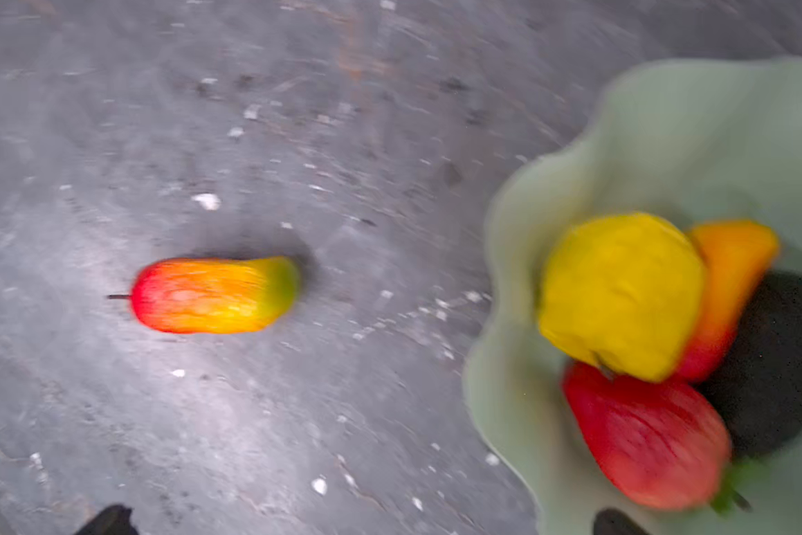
In a left-to-right scan of the image, is the fruit bowl near column 770, row 143 met after or before the midpoint? -> After
If I poke the fruit bowl near column 770, row 143 on its right side, will it slide toward the centre of the photo? -> Yes
